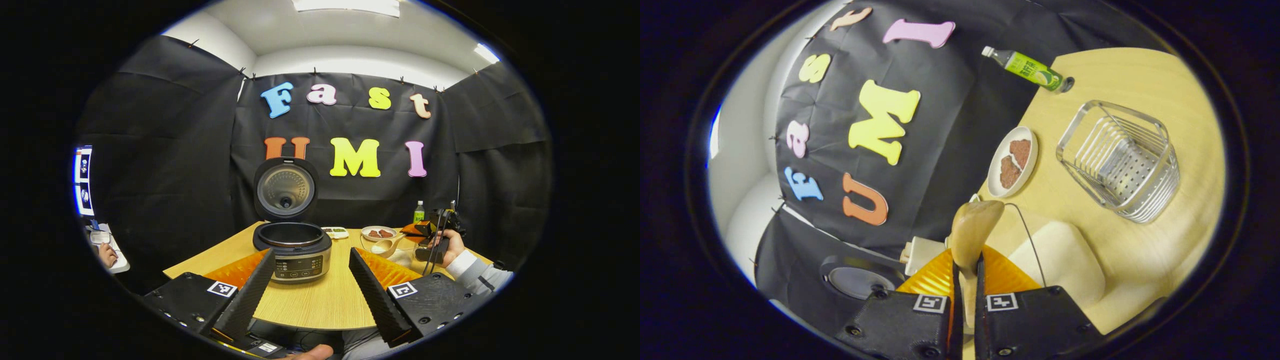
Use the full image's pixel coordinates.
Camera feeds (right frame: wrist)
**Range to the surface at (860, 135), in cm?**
~66.5 cm

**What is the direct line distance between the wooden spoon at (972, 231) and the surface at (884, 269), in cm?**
~36.0 cm

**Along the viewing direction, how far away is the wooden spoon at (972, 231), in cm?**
~10.3 cm

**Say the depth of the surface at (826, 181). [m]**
~0.764 m

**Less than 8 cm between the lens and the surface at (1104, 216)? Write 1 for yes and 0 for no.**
0

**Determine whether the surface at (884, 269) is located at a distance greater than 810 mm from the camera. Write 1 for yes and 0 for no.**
0

